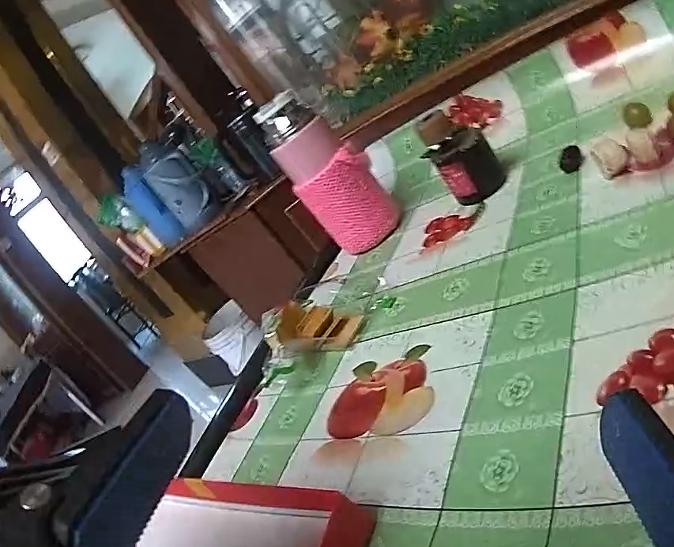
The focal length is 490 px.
The distance between the lens and the spot at pixel (670, 482) is 7cm.
From the viewpoint of this photo, the spot at pixel (339, 365) is 38cm away.
In this image, the depth of the spot at pixel (130, 69) is roughly 430cm.
Of the spot at pixel (550, 103) and the spot at pixel (596, 386), the camera is farther from the spot at pixel (550, 103).
The spot at pixel (5, 110) sits 187cm from the camera.
The spot at pixel (427, 237) has a depth from the camera of 45cm.
distance from the spot at pixel (550, 103) to the spot at pixel (130, 69) is roughly 486cm
